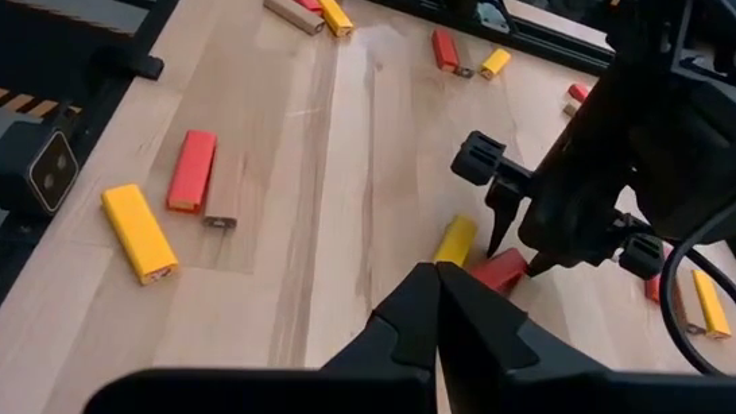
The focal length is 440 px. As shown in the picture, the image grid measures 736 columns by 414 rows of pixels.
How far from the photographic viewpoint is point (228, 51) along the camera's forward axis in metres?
0.47

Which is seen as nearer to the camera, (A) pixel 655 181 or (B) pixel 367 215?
(A) pixel 655 181

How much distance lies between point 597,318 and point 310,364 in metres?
0.27

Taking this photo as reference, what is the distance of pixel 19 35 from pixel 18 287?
1.63m

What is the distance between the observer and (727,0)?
224 mm

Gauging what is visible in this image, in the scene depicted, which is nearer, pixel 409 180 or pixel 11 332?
pixel 11 332

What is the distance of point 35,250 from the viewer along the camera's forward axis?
0.30 m

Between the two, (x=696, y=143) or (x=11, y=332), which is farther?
(x=11, y=332)

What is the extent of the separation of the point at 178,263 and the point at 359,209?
0.15 meters

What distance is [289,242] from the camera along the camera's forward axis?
13.95 inches

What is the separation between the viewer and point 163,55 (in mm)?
434

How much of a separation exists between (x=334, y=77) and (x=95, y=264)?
305 mm

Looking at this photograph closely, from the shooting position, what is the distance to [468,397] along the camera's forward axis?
0.07m

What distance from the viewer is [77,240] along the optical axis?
0.31m

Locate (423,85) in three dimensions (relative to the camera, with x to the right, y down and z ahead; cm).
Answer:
(7.0, -15.2, 54.0)

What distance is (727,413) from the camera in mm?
33

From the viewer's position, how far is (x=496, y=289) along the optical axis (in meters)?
0.38

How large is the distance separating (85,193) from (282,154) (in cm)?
15.4

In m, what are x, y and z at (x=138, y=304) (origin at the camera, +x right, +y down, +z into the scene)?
(-0.150, 0.063, 0.294)

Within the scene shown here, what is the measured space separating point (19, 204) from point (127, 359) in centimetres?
12.2

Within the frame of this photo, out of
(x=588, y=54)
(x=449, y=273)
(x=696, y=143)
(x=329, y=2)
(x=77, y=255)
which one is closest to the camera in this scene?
(x=449, y=273)

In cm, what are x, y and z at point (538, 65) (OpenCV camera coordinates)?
(26.8, -22.3, 66.5)

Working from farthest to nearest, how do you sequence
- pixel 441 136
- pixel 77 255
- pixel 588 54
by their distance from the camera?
pixel 588 54 → pixel 441 136 → pixel 77 255
